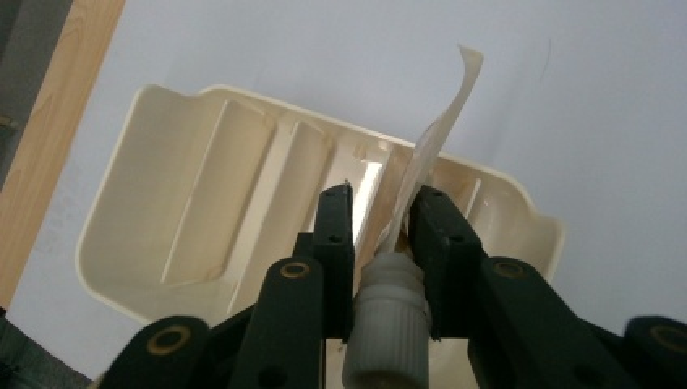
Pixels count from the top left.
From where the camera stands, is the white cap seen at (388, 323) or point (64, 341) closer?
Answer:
The white cap seen at (388, 323)
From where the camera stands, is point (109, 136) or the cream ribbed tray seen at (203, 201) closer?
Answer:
The cream ribbed tray seen at (203, 201)
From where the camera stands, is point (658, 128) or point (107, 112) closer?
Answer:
Point (658, 128)
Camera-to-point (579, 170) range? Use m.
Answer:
About 0.227 metres
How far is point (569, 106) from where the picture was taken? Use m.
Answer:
About 0.231 metres
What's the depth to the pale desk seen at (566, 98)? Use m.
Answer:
About 0.232 metres
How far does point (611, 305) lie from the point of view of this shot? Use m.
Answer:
About 0.217 metres
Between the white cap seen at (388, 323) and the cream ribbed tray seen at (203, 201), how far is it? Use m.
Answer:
About 0.181 metres
